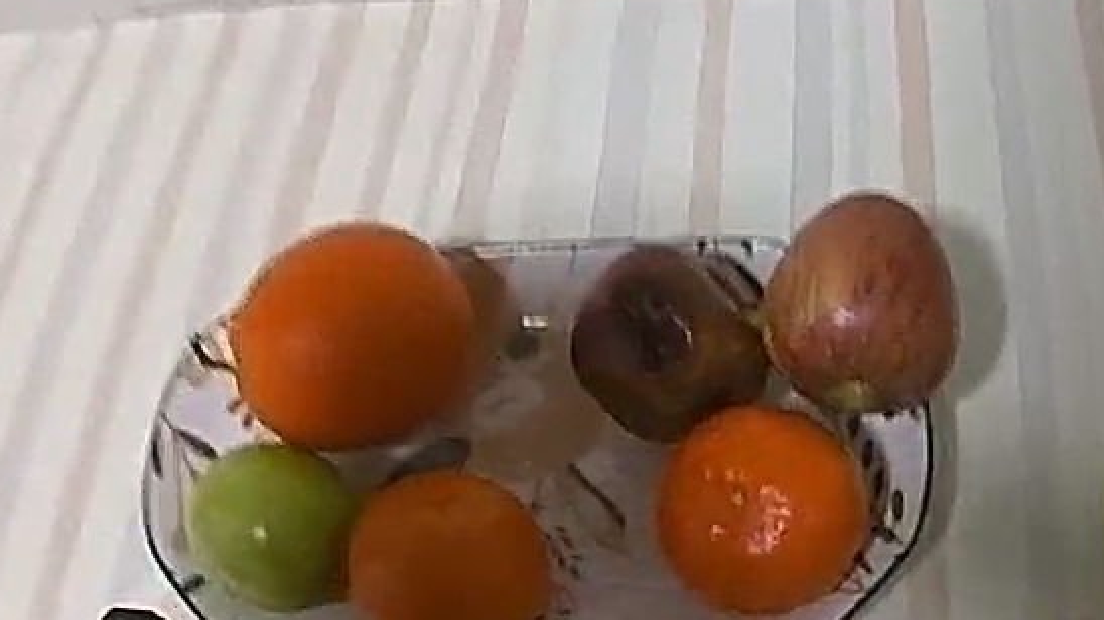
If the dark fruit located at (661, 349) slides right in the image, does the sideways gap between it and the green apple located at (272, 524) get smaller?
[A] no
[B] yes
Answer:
[A] no
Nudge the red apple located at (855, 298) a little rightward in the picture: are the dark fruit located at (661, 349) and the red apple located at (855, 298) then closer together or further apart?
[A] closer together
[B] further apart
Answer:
[B] further apart
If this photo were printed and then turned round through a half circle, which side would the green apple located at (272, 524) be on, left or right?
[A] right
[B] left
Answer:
[A] right
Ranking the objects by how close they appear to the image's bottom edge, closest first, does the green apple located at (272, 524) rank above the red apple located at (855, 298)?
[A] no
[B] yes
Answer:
[B] yes
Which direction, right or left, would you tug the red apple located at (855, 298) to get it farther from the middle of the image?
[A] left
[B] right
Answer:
[B] right
